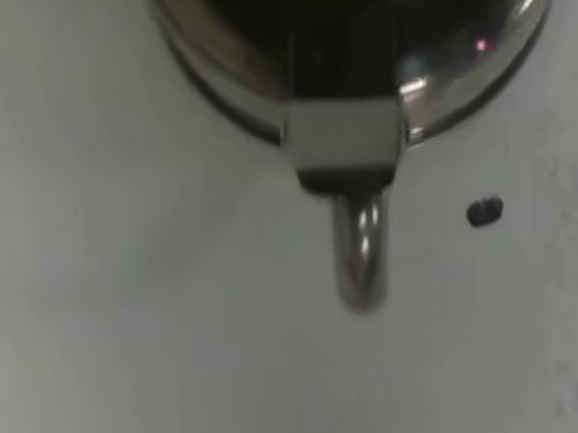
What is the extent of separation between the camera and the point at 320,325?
0.246 metres

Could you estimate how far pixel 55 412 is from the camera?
0.822ft

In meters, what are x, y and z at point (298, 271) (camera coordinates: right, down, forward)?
(0.002, 0.012, 0.248)

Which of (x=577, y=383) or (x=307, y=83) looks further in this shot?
(x=577, y=383)

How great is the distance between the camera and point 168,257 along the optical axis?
0.821ft

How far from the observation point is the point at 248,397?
24.7cm

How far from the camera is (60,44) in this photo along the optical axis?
25.6cm

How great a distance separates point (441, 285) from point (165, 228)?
64mm

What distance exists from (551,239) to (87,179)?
0.349ft

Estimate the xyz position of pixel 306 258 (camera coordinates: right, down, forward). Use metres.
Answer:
(0.004, 0.010, 0.248)

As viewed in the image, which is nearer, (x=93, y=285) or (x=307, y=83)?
(x=307, y=83)

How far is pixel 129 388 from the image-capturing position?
0.818 feet

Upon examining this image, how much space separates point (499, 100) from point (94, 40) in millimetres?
94

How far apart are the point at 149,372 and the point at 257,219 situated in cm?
4.2

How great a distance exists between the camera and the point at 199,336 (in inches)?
9.79

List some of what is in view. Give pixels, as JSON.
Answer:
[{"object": "handle", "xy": [360, 249]}]

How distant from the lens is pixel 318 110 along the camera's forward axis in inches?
6.89
